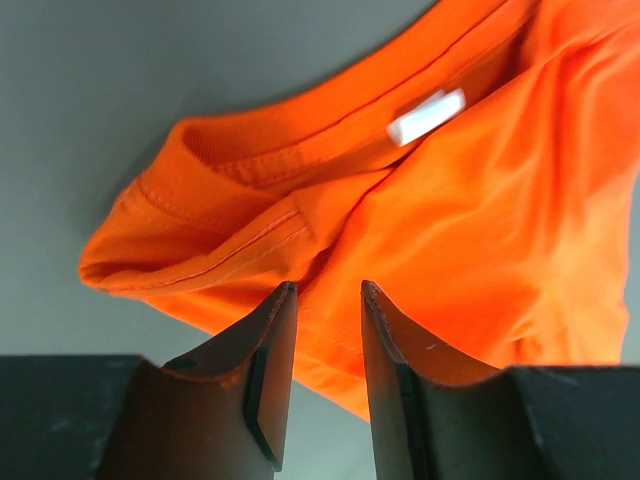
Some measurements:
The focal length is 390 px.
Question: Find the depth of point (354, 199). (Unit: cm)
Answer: Close to 15 centimetres.

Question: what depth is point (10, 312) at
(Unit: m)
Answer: Somewhere near 0.14 metres.

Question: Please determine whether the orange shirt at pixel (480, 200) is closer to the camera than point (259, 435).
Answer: No

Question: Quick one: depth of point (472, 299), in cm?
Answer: That's 22 centimetres.

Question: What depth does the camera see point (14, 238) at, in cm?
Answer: That's 12 centimetres.

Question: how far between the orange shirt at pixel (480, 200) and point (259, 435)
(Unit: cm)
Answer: About 14 centimetres apart.

